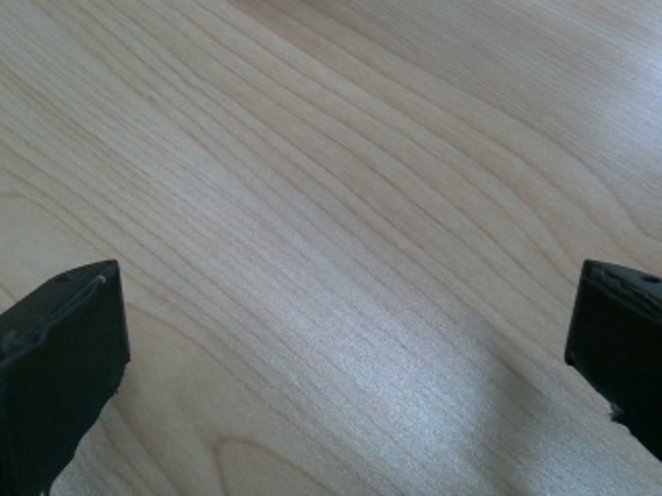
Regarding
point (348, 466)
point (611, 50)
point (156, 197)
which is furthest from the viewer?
point (611, 50)

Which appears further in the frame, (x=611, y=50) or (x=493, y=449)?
(x=611, y=50)

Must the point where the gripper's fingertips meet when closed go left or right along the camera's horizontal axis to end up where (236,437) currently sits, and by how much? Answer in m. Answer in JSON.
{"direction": "left", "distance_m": 0.024}

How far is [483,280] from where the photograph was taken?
0.122m

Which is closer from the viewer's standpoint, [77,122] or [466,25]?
[77,122]

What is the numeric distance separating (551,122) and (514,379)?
8.7 centimetres

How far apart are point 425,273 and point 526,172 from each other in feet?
0.160

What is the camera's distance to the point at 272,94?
0.151 metres

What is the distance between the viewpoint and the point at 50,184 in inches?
5.10

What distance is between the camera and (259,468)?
9.8cm

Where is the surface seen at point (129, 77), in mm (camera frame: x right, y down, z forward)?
(-71, -60, 152)

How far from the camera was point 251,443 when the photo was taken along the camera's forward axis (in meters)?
0.100

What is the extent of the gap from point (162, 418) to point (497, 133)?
128 millimetres

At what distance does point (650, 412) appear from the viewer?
0.242 feet

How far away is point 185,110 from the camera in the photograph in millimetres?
146

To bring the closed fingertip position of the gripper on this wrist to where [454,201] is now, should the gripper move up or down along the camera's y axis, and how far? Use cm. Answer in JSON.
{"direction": "up", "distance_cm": 2.2}

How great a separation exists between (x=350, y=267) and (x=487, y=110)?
75 mm

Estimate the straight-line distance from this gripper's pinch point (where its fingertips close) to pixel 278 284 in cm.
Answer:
1.7

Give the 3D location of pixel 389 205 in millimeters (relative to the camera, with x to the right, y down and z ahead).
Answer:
(17, -12, 132)

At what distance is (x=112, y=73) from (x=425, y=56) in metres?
0.111

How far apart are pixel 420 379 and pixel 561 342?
0.123 feet

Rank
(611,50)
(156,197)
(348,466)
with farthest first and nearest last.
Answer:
(611,50) > (156,197) > (348,466)

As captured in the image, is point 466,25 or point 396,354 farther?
point 466,25

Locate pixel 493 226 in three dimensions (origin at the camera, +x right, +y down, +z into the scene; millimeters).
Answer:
(46, -6, 130)

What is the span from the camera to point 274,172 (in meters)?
0.136

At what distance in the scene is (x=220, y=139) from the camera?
0.462 feet

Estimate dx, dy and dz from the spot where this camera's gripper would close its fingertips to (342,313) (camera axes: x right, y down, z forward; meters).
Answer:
(0.001, 0.008, 0.003)
